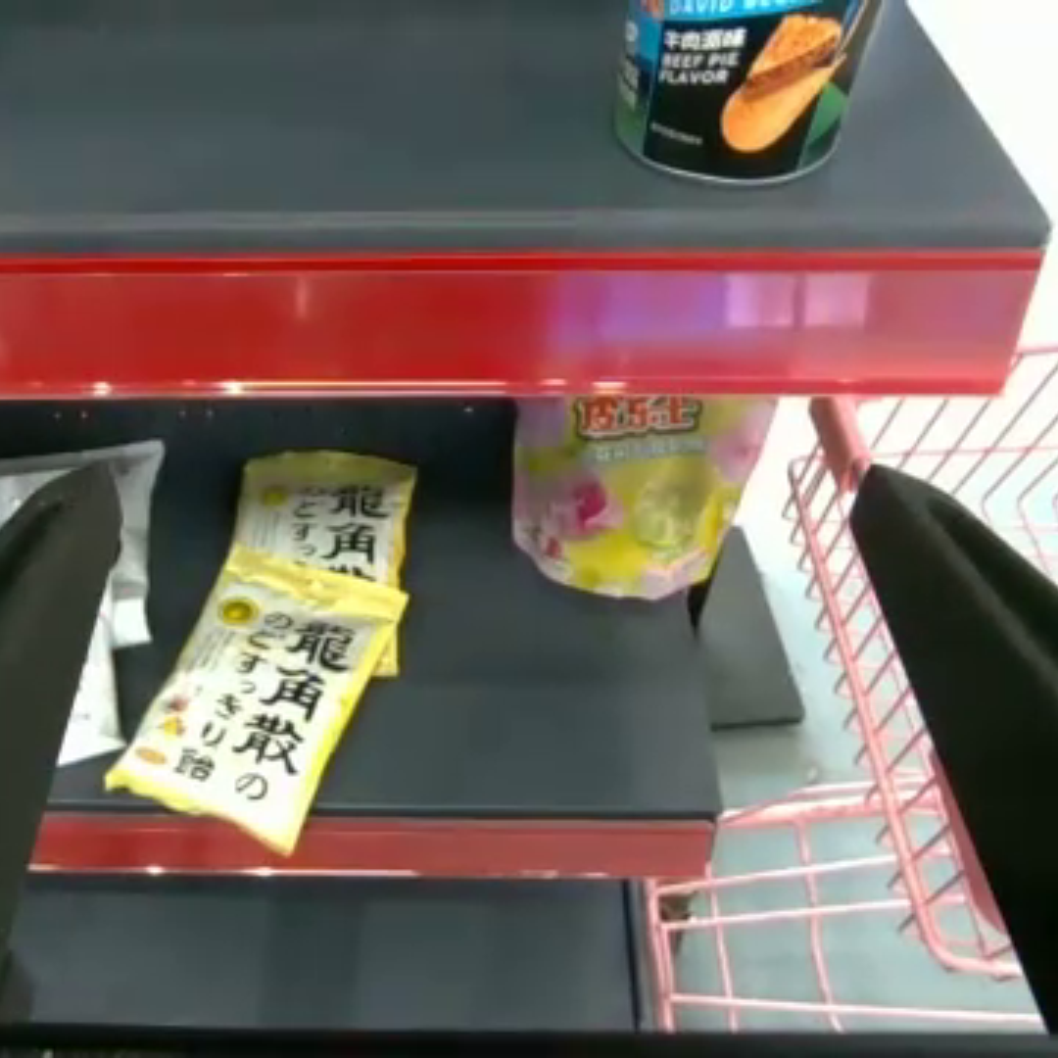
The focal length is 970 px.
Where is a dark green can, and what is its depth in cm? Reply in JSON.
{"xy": [736, 72], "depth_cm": 24.3}
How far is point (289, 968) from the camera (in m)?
0.912
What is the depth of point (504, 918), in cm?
93.2
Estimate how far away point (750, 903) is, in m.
1.022
